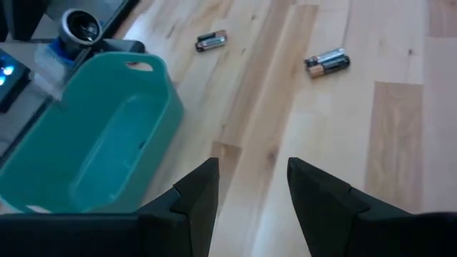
How far apart are the fingertips and the battery located at (316, 60)? Answer in mm. Roughly is fine. Leave out the unit. Answer: 236
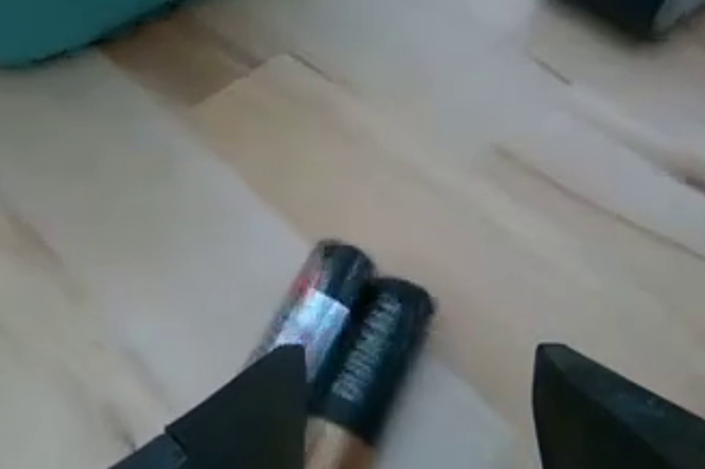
How far apart are the fingertips and the black-and-copper Duracell battery located at (381, 343)? Answer in mm. Roughly is fine. Leave out the unit. Answer: 22
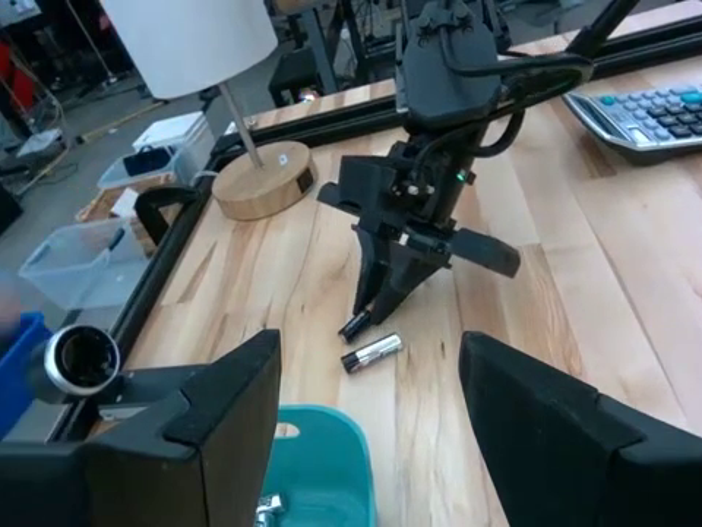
How far apart are the fingertips and the teal tray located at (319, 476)? Answer in mm. Roughly is fine. Leave out the unit. Answer: 217
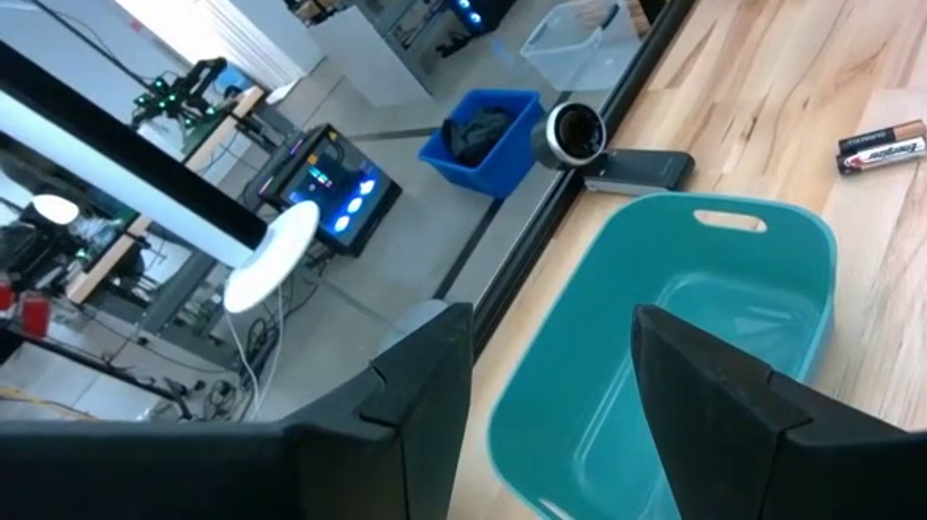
How far apart are the fingertips and the battery located at (894, 152)? Answer in mm. Roughly is fine. Leave out the unit. Answer: 343
